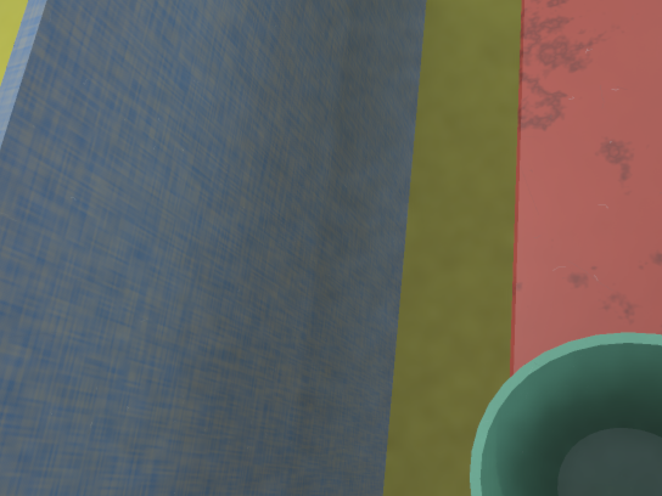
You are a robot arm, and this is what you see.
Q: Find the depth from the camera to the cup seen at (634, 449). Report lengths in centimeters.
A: Depth: 25.7 cm.
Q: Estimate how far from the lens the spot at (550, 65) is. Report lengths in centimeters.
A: That's 33.9 cm.
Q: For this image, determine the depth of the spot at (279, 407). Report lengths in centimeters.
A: That's 62.6 cm.
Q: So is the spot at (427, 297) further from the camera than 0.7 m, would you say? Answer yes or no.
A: Yes
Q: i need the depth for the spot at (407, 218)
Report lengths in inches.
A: Approximately 42.0 in.
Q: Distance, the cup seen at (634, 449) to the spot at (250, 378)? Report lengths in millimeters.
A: Just about 379 mm.
